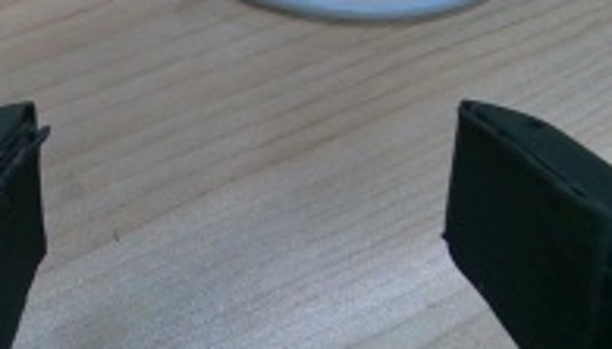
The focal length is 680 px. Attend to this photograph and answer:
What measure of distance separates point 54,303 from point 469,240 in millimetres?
83

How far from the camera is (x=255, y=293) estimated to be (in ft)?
0.479

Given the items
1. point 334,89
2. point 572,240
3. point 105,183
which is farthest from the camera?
point 334,89

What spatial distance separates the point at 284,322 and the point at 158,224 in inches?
1.33

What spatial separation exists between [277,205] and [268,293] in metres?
0.021

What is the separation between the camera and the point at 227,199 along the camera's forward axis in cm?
15.5

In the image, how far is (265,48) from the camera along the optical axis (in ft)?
0.582

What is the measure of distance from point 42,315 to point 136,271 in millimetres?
21

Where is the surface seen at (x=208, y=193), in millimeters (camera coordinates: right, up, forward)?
(-22, -4, 155)

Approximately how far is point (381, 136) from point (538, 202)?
0.279ft

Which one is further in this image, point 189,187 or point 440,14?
point 440,14

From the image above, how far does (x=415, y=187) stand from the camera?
16.5 centimetres

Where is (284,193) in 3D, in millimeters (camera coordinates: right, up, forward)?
(-6, -4, 158)

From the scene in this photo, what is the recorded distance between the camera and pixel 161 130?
0.527 feet

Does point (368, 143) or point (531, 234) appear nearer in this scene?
point (531, 234)

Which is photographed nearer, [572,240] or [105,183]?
[572,240]

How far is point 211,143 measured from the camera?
16.1 cm

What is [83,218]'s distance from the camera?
147mm

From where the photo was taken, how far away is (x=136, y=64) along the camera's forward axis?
0.554 ft

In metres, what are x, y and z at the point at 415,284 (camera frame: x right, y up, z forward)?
(0.022, -0.023, 0.153)

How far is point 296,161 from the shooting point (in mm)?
163

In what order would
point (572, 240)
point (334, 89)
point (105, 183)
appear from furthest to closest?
point (334, 89) → point (105, 183) → point (572, 240)
